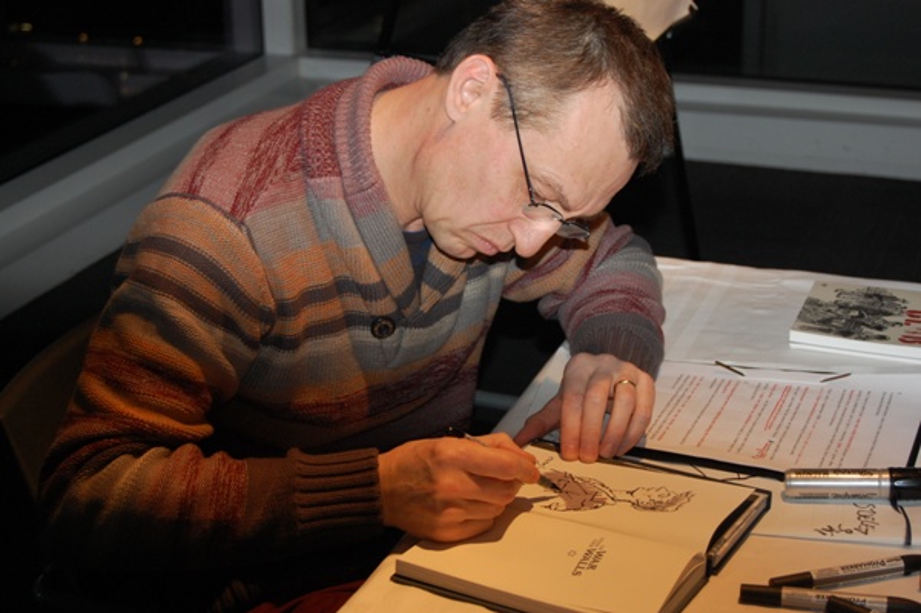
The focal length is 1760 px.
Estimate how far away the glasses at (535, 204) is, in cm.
145.5
